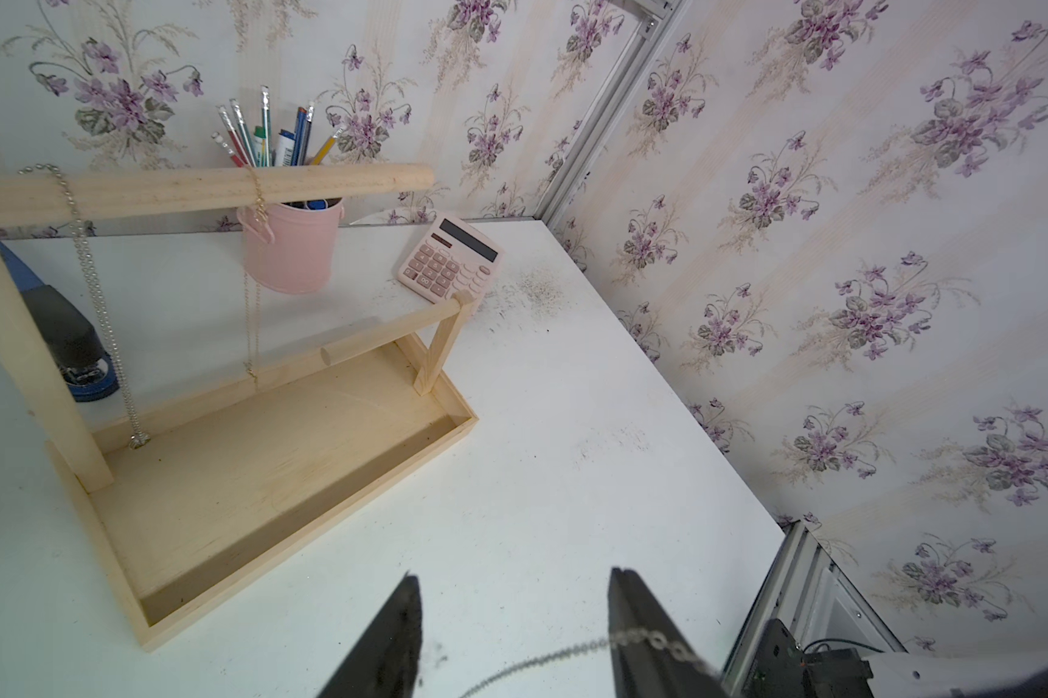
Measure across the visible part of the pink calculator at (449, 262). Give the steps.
Real size ≈ 12.0 cm
Opposite edges: (416, 242), (488, 286)
Apparent size = √((488 − 416)² + (286 − 242)²) = 84 px
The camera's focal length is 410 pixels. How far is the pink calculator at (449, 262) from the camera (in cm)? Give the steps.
Distance = focal length × real size / apparent size = 410 × 12.0 / 84 = 58.6 cm
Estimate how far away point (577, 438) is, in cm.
56.8
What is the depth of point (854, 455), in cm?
64.1
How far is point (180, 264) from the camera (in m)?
0.436
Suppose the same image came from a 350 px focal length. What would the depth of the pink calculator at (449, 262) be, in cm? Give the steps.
Distance = focal length × real size / apparent size = 350 × 12.0 / 84 = 50.0 cm
